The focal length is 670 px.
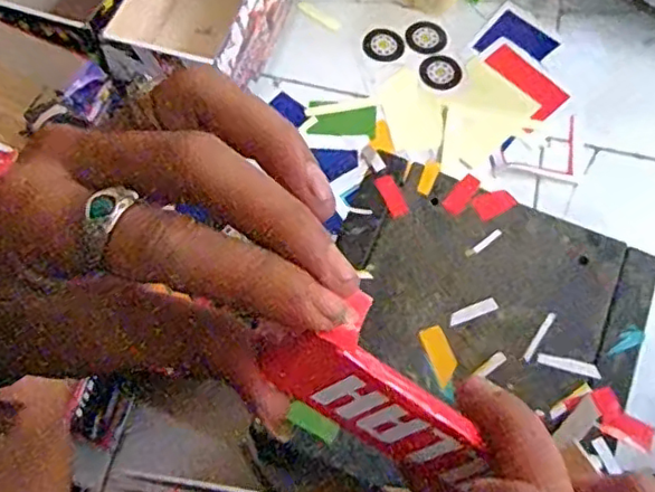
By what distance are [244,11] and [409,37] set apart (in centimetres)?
29.0

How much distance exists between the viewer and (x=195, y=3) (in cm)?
92.6

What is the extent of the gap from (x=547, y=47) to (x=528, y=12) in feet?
0.204

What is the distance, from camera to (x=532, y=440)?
0.181 metres

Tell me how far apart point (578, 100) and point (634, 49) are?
0.399 ft

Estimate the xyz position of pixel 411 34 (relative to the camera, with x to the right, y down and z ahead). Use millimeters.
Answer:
(116, -291, 925)

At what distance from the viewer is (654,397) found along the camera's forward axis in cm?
73.0

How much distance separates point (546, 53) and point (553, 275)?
0.466m

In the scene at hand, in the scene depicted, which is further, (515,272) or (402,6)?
(402,6)

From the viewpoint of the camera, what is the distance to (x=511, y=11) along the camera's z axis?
3.111ft

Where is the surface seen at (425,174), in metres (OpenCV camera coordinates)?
(0.090, -0.065, 0.617)

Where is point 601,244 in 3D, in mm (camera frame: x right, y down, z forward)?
(242, -1, 595)

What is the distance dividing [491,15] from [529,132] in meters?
0.199

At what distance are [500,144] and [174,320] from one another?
2.426 feet

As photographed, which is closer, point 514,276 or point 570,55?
point 514,276

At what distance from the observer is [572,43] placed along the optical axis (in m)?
0.933

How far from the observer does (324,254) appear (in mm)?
177

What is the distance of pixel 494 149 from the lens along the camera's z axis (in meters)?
0.855

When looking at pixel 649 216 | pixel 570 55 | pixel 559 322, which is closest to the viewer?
pixel 559 322

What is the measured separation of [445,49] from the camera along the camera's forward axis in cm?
91.6

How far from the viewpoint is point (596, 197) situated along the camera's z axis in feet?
2.752

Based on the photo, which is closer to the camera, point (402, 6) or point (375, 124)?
point (375, 124)

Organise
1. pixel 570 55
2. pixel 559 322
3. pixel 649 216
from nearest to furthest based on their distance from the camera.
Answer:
pixel 559 322, pixel 649 216, pixel 570 55
